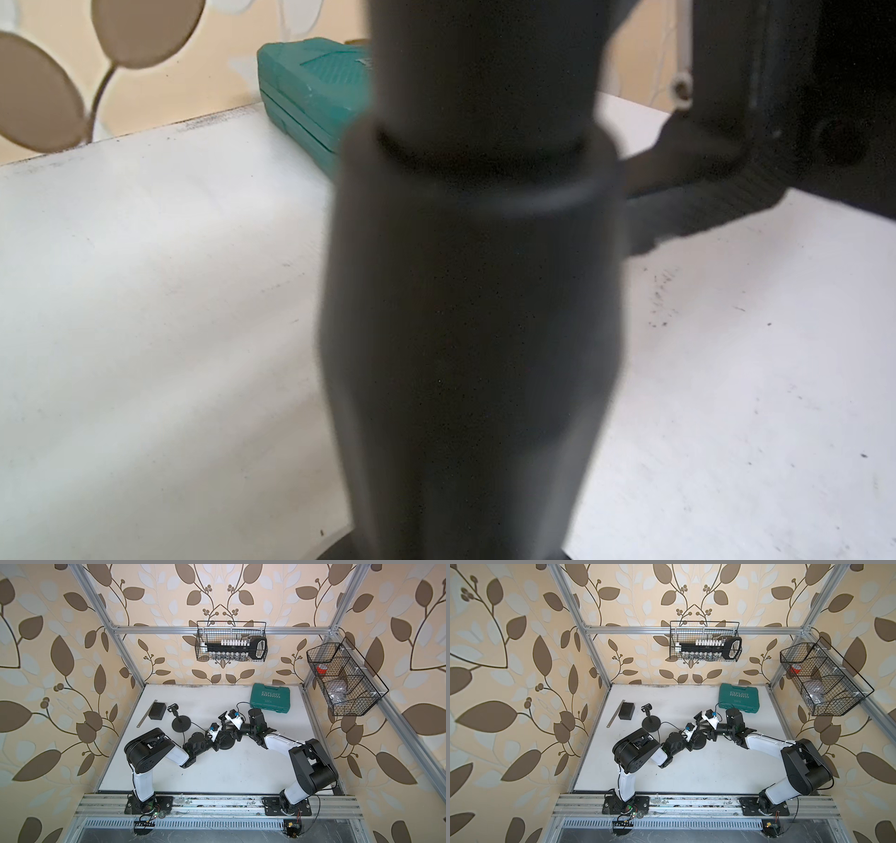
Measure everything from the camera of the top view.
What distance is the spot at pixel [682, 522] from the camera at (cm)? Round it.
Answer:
17 centimetres
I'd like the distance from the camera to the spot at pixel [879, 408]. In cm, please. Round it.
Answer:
22 centimetres
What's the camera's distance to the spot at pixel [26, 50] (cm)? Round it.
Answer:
35 centimetres
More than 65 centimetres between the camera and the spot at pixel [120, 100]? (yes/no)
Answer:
no
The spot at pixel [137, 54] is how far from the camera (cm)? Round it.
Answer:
41 centimetres
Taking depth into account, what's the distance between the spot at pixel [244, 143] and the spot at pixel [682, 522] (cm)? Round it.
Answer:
39 centimetres
